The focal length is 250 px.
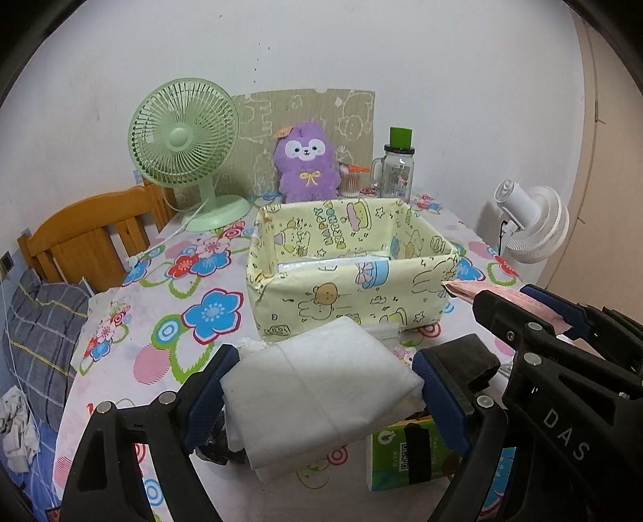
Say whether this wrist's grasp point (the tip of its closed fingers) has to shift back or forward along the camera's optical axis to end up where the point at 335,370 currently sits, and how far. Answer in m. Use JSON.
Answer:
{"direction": "back", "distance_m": 0.030}

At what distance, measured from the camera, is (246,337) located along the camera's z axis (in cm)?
26.5

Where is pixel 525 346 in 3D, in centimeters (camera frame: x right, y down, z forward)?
(7.4, 2.4, 6.7)

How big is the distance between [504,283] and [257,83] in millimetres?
672

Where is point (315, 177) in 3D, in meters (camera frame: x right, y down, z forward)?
(-0.019, -0.221, 0.498)

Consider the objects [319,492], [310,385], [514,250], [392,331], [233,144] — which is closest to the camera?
[310,385]

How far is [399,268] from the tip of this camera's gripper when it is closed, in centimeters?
10.1

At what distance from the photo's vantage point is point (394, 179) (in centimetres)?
51.8

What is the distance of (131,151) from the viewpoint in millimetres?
303

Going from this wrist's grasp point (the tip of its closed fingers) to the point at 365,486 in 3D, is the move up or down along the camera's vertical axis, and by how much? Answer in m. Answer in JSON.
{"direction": "down", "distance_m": 0.124}

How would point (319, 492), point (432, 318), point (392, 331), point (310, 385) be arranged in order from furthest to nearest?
point (432, 318)
point (392, 331)
point (319, 492)
point (310, 385)

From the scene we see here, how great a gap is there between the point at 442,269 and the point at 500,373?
14.1 cm

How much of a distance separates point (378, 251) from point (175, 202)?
58.3 cm

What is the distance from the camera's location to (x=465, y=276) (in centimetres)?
33.8

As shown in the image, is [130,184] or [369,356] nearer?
[369,356]

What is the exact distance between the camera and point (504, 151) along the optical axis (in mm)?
603

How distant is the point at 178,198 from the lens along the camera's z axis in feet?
1.92

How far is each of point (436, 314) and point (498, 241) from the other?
0.62 metres

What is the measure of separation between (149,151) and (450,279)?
0.50 metres

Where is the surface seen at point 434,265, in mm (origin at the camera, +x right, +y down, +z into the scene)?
(97, -14, 203)

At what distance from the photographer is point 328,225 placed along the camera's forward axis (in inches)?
12.70

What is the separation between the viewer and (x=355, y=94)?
1.613 feet

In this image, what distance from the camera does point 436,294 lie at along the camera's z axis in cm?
23.1

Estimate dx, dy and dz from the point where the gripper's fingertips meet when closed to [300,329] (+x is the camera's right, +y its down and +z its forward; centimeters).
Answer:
(-2.1, 0.9, 9.1)

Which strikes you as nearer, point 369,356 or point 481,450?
point 481,450

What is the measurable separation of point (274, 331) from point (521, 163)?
1015 mm

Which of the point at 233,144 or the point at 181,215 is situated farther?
the point at 181,215
